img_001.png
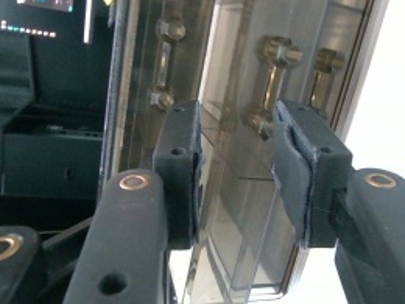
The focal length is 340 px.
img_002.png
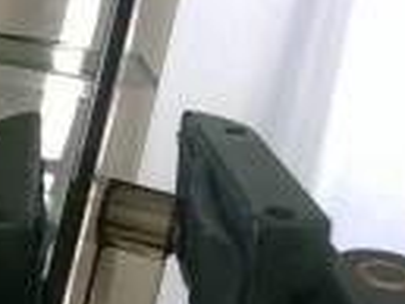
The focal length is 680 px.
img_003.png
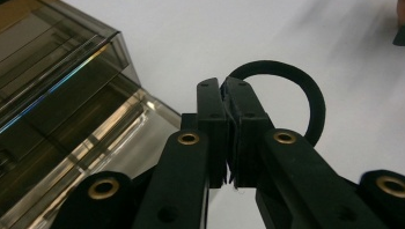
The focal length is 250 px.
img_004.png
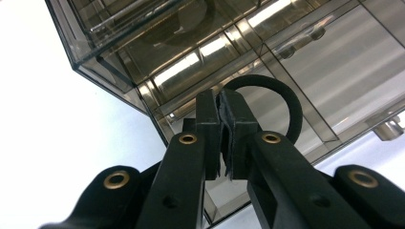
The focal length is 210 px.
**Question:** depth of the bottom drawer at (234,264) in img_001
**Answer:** Roughly 6.2 inches.

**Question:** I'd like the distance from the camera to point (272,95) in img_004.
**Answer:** Around 6.4 inches.

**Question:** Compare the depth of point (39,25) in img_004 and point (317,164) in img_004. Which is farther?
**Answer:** I'd go with point (39,25) in img_004.

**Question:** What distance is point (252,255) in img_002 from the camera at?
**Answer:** Roughly 3.2 inches.

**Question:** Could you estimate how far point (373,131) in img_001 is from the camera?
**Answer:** 5.7 inches.

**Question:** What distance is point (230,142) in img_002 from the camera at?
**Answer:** 4.1 inches, roughly.

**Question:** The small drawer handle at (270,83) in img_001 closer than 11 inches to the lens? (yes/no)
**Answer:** yes

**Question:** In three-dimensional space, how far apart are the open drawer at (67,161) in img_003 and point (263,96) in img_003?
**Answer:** Looks like 7.6 inches.

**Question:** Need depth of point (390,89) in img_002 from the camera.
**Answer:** Approximately 6.5 inches.

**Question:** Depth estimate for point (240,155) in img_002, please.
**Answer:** Estimated at 4.0 inches.

